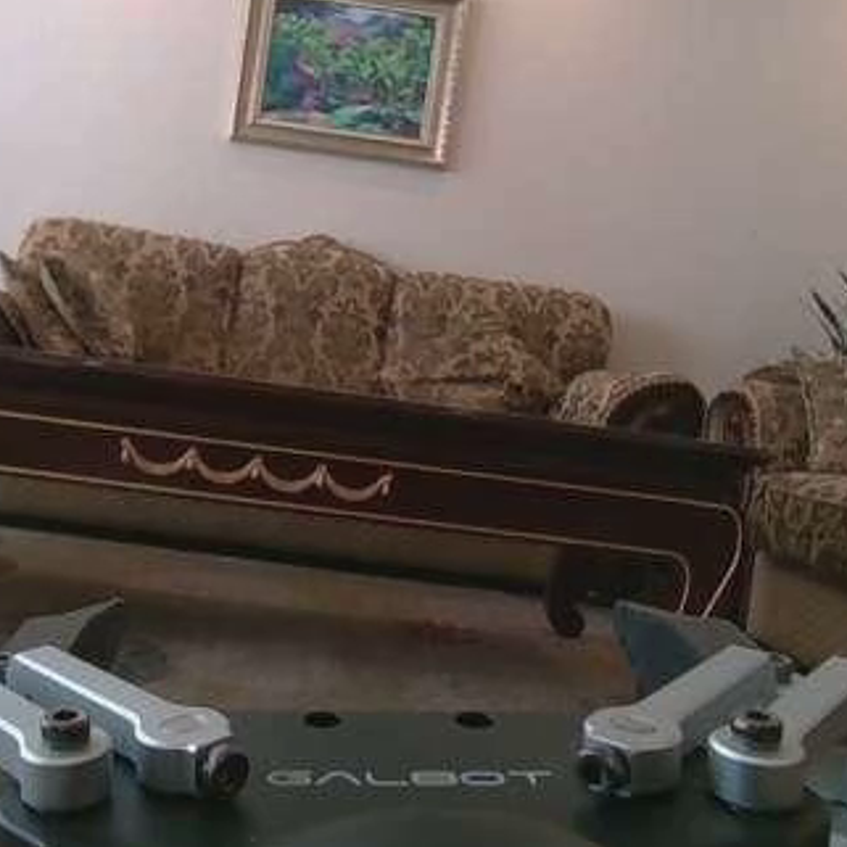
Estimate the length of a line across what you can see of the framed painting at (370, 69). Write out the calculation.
Physical size ~ 77.2 cm
Edges: (246, 52), (455, 82)
Apparent size = sqrt((455 - 246)**2 + (82 - 52)**2) = 211 px
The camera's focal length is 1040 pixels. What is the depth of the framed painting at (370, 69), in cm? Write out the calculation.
Distance from the camera = focal length * physical size / apparent size = 1040 * 77.2 / 211 = 380.5 cm
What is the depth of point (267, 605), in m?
2.350
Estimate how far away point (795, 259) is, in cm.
381.8
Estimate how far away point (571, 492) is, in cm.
173.1
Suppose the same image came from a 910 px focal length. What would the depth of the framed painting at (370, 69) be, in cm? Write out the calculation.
Distance from the camera = focal length * physical size / apparent size = 910 * 77.2 / 211 = 332.9 cm
